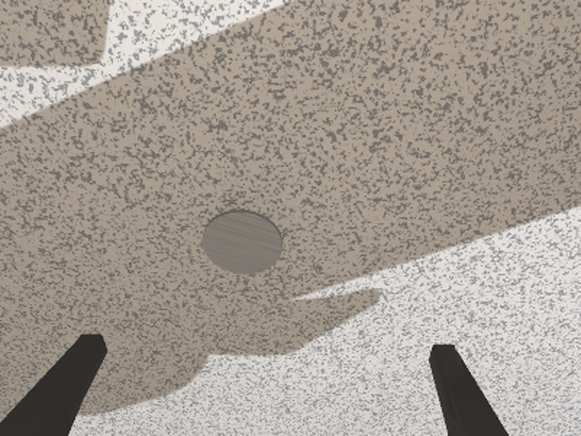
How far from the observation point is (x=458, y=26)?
0.310 feet

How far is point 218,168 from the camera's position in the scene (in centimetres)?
11.9

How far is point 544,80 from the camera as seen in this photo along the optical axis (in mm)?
101

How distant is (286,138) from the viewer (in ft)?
0.37

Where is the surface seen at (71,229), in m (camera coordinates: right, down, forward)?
(-0.067, 0.003, 0.134)

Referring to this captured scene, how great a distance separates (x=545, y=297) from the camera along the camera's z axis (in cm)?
14.5

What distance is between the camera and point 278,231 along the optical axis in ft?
0.43

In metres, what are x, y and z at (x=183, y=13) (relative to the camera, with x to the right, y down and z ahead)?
(-0.024, -0.047, 0.096)

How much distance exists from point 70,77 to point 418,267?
0.11 metres

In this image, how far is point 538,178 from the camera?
0.12 m

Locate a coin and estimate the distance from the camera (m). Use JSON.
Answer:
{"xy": [242, 242], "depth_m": 0.132}

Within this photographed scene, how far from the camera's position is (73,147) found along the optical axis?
0.384 ft
